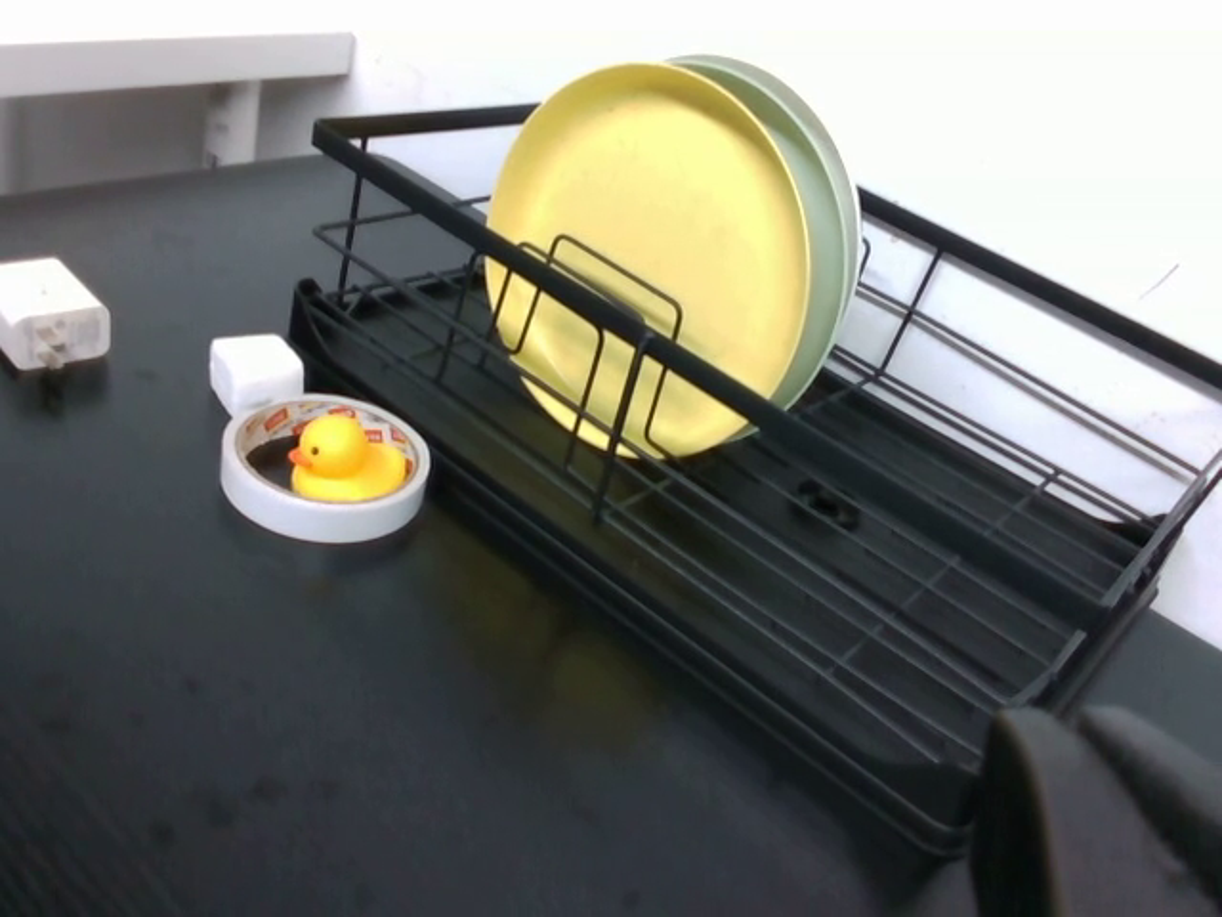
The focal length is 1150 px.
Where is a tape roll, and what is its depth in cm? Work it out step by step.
Pixel: (273, 507)
Endpoints: (222, 456), (425, 481)
Size in the image = sqrt((425 - 222)^2 + (481 - 456)^2) = 205 px
Actual size ≈ 8.8 cm
Depth = focal length * actual size / size in the image = 1150 * 8.8 / 205 = 49.4 cm
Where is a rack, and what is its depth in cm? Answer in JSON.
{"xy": [888, 568], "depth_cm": 58.1}
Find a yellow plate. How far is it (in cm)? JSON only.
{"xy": [642, 163], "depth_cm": 57.9}
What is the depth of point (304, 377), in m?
0.59
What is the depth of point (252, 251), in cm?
71.4
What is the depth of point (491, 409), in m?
0.60
